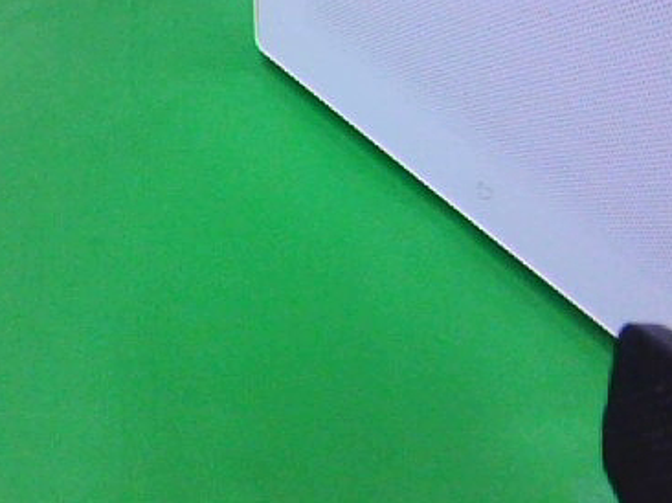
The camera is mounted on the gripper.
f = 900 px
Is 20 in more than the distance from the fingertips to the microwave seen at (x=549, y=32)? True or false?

True.

